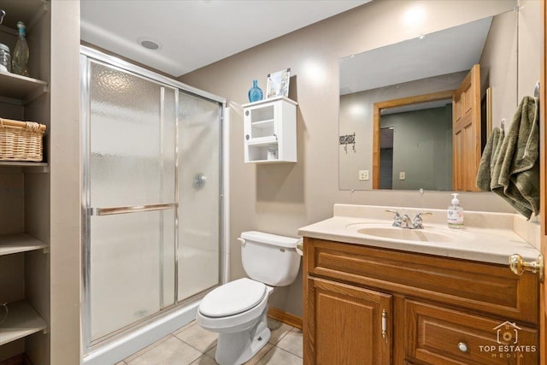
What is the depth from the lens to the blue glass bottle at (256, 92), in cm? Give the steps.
Edges: (255, 79), (255, 101)
Physical size parallel to the image plane ≈ 18.0 cm
Size in the image = 101 - 79 = 22 px
Focal length ≈ 250 px
Distance = focal length * physical size / size in the image = 250 * 18.0 / 22 = 204.5 cm
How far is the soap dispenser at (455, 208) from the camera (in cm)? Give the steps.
Edges: (455, 193), (455, 228)
Physical size parallel to the image plane ≈ 18.6 cm
Size in the image = 228 - 193 = 35 px
Distance = focal length * physical size / size in the image = 250 * 18.6 / 35 = 132.9 cm
